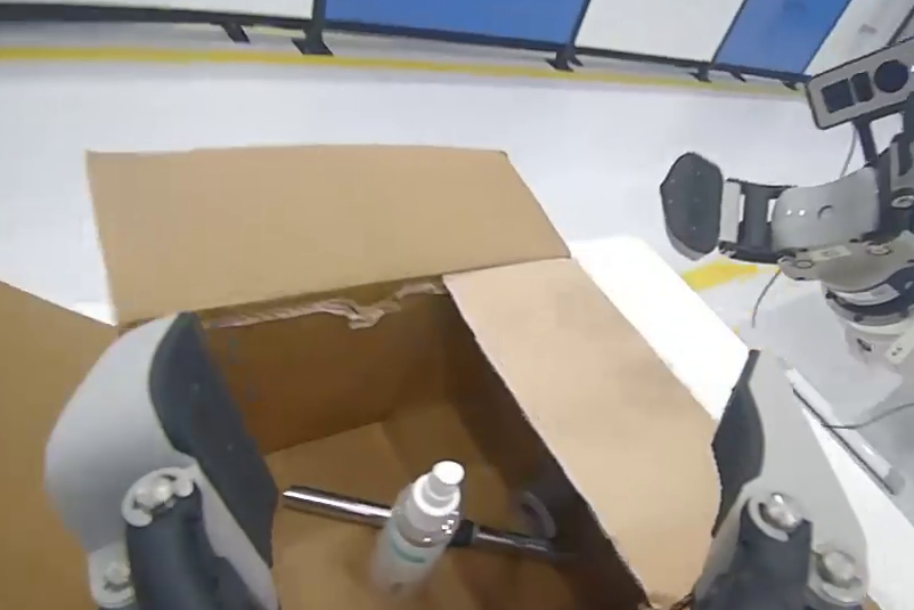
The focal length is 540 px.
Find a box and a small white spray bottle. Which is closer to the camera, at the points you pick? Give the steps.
Box: pixel (305, 229), depth ~ 34.1 cm
Small white spray bottle: pixel (419, 528), depth ~ 29.9 cm
Compare the depths: 29.9 < 34.1
Answer: small white spray bottle
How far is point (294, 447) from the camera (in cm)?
42.0
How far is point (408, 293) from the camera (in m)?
0.35
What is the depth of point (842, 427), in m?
1.53
